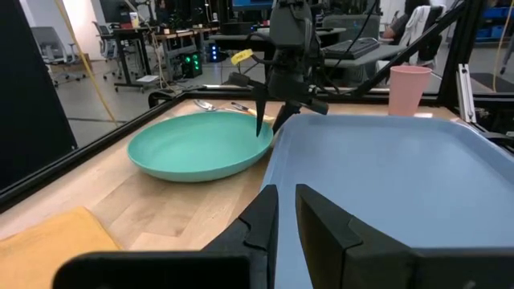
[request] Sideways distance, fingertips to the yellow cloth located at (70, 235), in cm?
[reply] 22.8 centimeters to the left
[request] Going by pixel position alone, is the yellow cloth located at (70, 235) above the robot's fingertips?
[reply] no
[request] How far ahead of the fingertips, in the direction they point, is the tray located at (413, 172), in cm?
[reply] about 26.4 centimeters
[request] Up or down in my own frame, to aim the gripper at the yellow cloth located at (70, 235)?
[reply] down
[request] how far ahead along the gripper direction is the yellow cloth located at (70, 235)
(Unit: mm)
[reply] about 146 millimeters
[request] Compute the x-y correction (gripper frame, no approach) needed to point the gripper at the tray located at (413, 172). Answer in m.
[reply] 0.226 meters to the right, then 0.118 meters down
